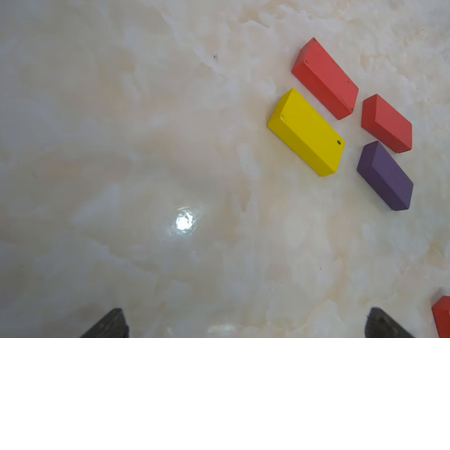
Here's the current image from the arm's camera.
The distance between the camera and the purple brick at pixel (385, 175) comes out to 0.21 m.
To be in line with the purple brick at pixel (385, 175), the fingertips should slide 0.12 m to the right.
